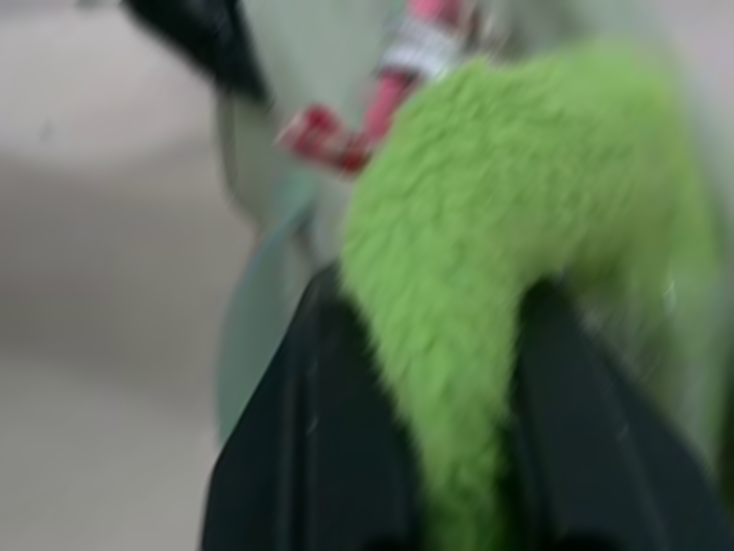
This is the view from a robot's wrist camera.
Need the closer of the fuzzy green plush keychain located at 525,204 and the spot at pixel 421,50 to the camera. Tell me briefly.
Should be the fuzzy green plush keychain located at 525,204.
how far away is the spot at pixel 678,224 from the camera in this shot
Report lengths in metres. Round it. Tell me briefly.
Around 0.10 m.
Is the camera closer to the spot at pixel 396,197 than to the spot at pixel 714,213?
yes
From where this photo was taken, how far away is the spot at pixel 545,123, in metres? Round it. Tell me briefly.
I'd estimate 0.08 m.
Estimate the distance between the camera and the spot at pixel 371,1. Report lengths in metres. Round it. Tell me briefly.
Depth: 0.14 m.
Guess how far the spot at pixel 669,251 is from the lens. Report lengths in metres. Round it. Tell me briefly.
That's 0.10 m.
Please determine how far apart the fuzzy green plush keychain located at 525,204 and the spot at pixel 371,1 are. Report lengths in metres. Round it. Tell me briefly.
Estimated: 0.07 m.
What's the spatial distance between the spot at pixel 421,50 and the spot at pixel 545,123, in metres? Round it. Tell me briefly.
0.03 m
